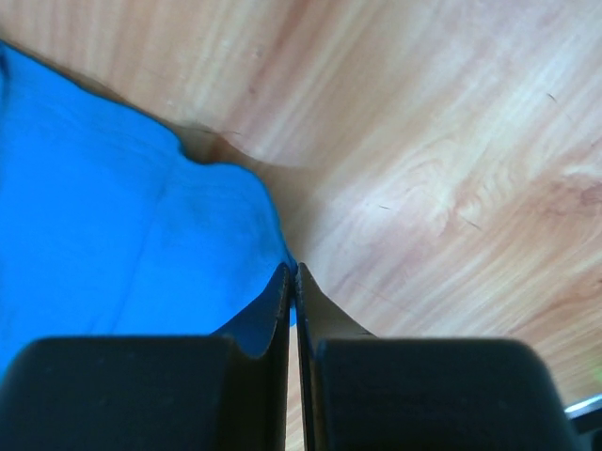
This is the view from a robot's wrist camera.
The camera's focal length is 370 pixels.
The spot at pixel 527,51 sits 12 cm from the camera.
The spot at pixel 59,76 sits 16 cm from the camera.
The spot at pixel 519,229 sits 16 cm from the camera.
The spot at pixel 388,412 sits 3 cm from the camera.
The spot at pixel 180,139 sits 17 cm from the camera.
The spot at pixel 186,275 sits 20 cm from the camera.
